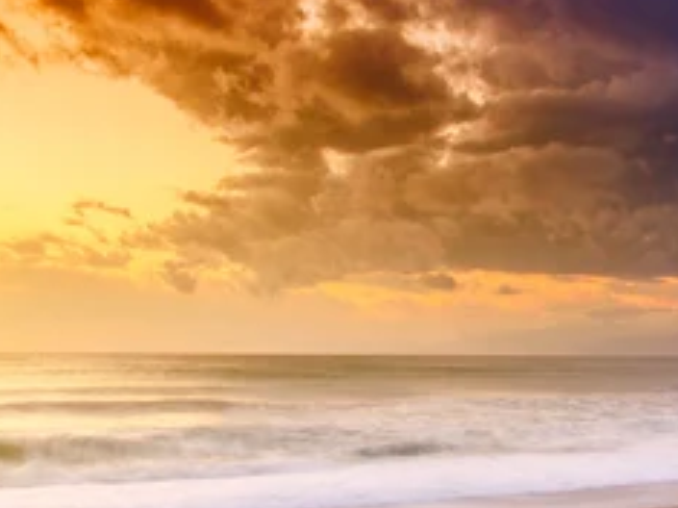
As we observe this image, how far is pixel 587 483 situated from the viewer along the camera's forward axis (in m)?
33.2

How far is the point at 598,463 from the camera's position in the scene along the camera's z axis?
130ft

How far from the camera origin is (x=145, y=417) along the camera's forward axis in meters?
74.0

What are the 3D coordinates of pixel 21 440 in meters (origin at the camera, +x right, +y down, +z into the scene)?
(-14.97, 9.04, 57.87)

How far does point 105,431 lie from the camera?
61861 mm

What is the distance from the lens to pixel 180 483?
36194 mm

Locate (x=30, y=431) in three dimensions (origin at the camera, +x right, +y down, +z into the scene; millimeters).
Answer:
(-15861, 9391, 63016)

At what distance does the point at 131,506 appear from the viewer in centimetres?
3029

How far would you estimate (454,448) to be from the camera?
1884 inches

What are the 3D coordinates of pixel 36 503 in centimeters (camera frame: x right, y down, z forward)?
(-793, 668, 3188)

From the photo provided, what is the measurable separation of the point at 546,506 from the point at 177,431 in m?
35.7

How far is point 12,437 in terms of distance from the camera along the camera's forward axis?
195 feet

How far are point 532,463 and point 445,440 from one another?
1194 centimetres

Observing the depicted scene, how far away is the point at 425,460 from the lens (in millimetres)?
42841
